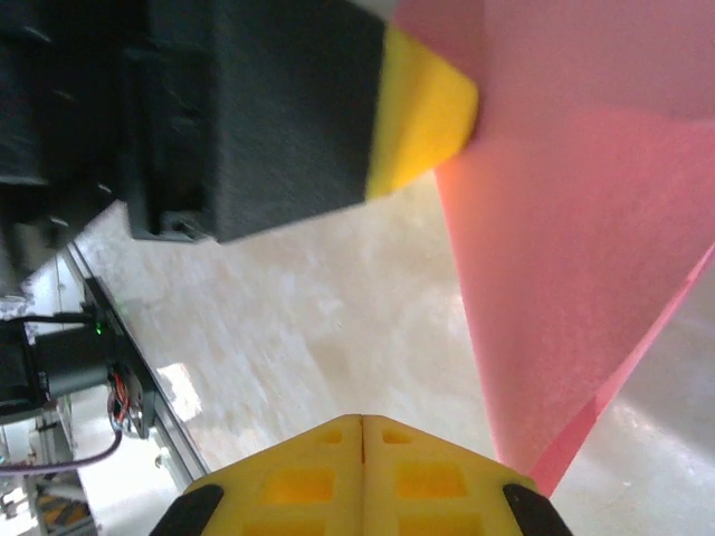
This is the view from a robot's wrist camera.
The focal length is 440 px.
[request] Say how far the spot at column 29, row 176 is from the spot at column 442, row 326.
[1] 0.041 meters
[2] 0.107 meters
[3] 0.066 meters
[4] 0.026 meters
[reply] [2]
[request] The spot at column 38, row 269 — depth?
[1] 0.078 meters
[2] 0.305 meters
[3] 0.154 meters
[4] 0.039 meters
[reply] [1]
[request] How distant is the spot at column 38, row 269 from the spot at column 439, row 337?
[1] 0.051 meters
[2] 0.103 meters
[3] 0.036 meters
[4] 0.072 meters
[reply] [2]
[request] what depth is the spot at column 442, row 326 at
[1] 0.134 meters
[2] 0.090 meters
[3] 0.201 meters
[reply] [1]
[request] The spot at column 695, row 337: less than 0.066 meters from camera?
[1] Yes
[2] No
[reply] [2]
